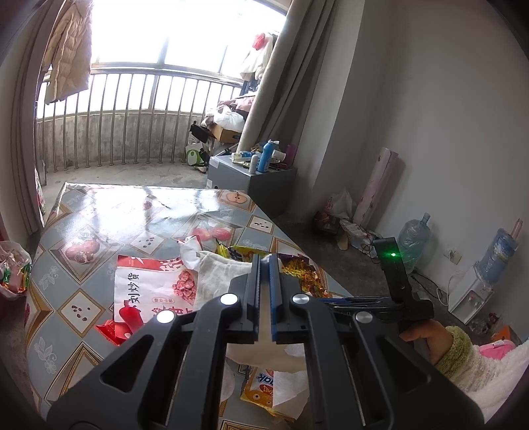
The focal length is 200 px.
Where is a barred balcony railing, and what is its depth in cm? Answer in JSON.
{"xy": [136, 112], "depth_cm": 165.3}
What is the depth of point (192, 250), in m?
0.251
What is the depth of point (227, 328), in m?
0.068
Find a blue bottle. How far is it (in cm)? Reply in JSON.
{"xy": [270, 145], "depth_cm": 114.4}
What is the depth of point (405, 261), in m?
1.303
